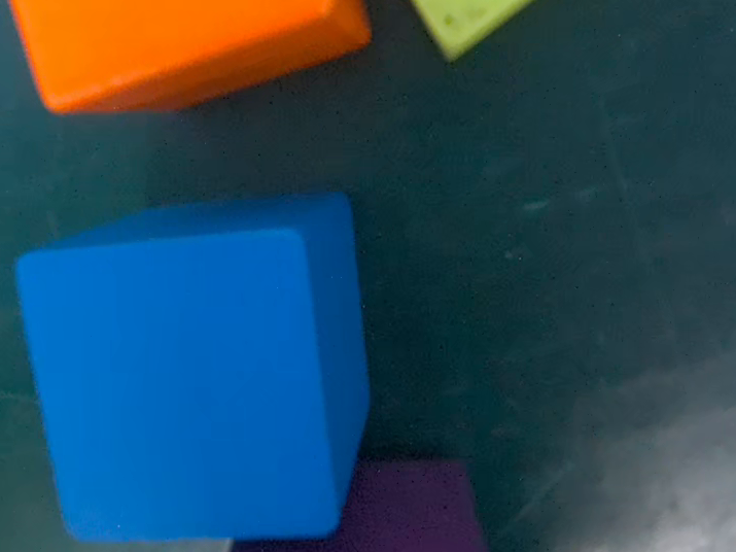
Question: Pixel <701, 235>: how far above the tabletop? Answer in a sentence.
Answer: Its height is 0.0 inches.

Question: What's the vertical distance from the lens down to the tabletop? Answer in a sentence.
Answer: It's 3.5 inches up.

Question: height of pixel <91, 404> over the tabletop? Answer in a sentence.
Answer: It's 1.2 inches up.

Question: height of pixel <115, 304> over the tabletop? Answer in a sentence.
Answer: It's 1.2 inches up.

